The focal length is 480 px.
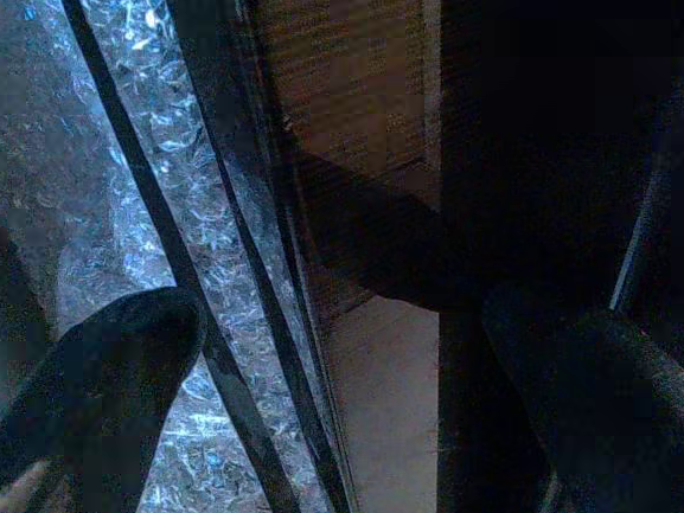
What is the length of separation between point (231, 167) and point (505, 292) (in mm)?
60

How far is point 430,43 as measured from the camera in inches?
3.11

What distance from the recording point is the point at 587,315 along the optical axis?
7.3 centimetres

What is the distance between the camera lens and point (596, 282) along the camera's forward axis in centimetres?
9.4

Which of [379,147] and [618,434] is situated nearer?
[618,434]

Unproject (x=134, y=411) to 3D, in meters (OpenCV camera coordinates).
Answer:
(-0.032, 0.024, 0.072)

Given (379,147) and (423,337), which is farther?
(423,337)

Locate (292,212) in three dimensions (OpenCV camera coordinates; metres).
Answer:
(-0.009, -0.008, 0.088)

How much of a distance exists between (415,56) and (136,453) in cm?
7.8

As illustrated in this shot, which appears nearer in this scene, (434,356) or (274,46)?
(274,46)

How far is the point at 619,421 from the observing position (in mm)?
64

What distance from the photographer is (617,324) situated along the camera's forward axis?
7.1 centimetres

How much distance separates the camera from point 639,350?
66 millimetres

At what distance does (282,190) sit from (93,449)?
4.9 cm

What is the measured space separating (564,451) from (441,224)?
45 mm

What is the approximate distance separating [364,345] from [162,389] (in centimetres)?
4.4

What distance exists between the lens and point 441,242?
9.8 cm

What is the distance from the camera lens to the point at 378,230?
3.72 inches

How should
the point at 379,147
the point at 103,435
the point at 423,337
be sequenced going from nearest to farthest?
the point at 103,435, the point at 379,147, the point at 423,337

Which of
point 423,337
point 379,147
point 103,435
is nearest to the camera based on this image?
point 103,435

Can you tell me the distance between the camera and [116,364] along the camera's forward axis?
0.067 meters

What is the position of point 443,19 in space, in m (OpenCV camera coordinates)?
(0.016, -0.038, 0.078)

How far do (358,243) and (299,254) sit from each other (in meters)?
0.012
